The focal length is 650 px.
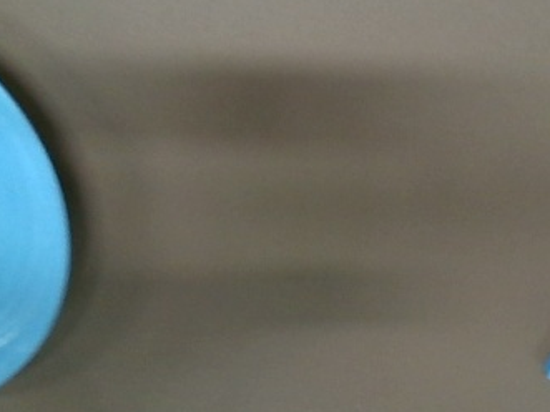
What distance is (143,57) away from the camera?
270mm

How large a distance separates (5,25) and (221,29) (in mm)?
87

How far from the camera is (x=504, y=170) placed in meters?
0.29

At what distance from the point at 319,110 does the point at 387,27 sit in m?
0.04

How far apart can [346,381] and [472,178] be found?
122 mm

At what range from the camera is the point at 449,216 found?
0.30m

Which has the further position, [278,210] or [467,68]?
[278,210]

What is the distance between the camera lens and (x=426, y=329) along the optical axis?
319 millimetres

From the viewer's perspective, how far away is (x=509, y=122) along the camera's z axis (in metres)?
0.28

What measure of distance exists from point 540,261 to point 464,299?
0.04 metres

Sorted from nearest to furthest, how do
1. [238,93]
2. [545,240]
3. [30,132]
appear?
1. [30,132]
2. [238,93]
3. [545,240]

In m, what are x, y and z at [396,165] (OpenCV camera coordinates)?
(0.054, -0.018, 0.288)

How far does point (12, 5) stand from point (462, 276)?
232 mm

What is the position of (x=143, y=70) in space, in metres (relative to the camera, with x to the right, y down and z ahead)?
(-0.055, -0.056, 0.272)

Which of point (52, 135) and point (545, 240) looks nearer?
point (52, 135)

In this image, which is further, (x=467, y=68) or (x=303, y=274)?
(x=303, y=274)

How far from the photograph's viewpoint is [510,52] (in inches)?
10.67

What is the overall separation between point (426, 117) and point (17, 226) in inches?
7.32

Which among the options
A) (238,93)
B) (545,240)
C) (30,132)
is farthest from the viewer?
(545,240)

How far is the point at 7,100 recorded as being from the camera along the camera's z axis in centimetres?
25.0

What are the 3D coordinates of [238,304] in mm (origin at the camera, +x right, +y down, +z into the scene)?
(-18, 48, 312)

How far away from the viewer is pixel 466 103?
279 millimetres

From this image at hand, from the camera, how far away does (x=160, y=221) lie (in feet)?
0.97
